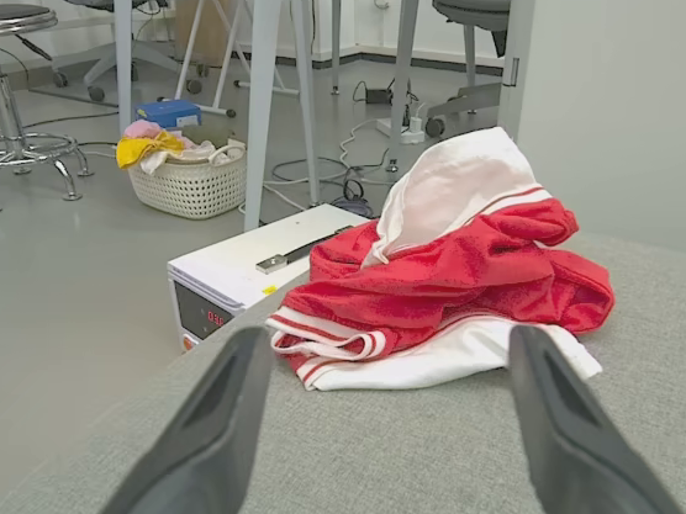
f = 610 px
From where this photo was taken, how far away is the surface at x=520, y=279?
13.2 inches
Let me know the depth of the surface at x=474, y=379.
13.1 inches
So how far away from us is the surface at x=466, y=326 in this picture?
12.9 inches
